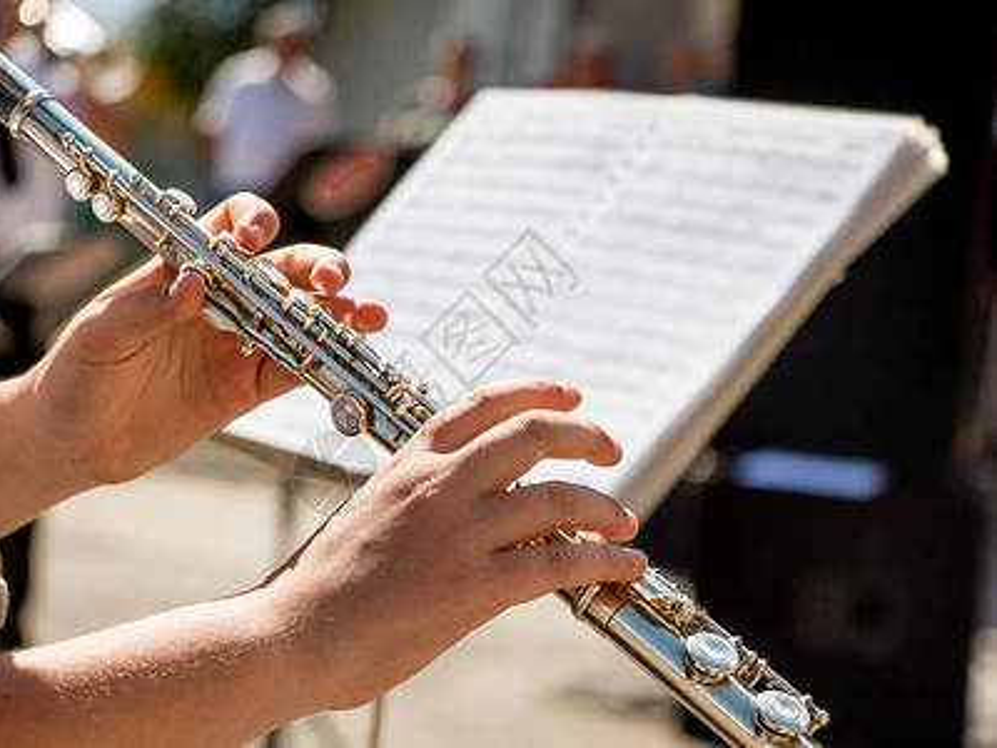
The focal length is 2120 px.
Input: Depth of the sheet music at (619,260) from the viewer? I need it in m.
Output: Around 1.034 m.
